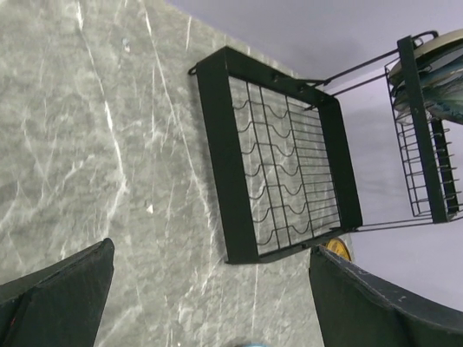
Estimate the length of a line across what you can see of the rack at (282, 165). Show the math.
True size ≈ 29.8 cm
Edges: (212, 161), (427, 116)
Size in pixels = √((427 − 212)² + (161 − 116)²) = 220 px
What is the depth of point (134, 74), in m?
0.408
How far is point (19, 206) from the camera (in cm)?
28.8
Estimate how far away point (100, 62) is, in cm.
37.3
